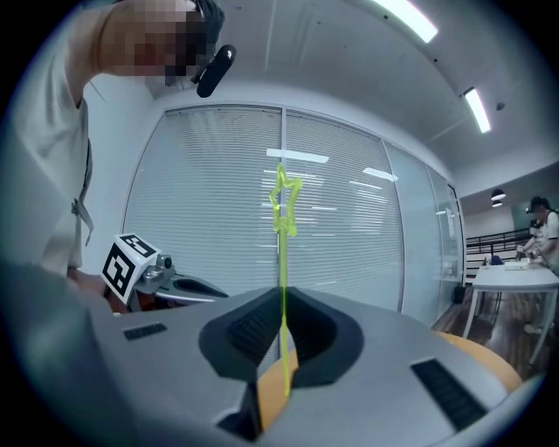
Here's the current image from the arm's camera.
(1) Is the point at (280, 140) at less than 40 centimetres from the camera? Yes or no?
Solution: No
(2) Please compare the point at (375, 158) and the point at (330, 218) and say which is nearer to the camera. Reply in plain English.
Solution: The point at (330, 218) is nearer the lens.
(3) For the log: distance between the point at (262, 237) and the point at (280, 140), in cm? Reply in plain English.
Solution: About 68.0 centimetres.
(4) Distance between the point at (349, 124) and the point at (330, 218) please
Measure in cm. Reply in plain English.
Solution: Best guess: 97.8 centimetres.
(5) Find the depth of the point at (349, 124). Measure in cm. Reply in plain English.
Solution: Roughly 100.3 centimetres.
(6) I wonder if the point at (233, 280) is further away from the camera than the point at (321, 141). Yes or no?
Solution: No
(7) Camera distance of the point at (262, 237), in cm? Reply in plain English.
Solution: 73.6 centimetres from the camera.
